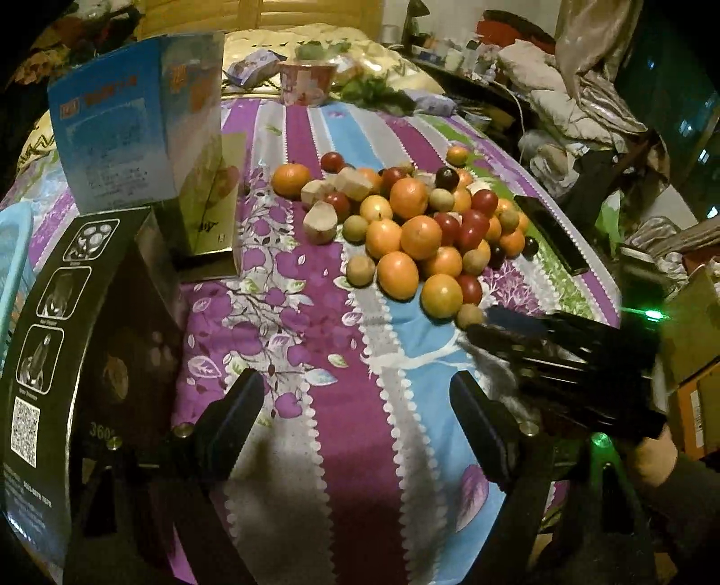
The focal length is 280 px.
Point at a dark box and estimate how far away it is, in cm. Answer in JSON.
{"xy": [123, 348], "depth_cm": 9.3}
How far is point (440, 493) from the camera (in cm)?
14.1
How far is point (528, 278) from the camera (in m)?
0.282
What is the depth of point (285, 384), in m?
0.173
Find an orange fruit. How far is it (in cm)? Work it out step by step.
Pixel: (398, 277)
Edges: (397, 251), (397, 299)
Size in pixels = 299 − 251 = 48 px
Physical size ≈ 4.0 cm
Depth = focal length × physical size / size in pixels = 280 × 4.0 / 48 = 23.3 cm
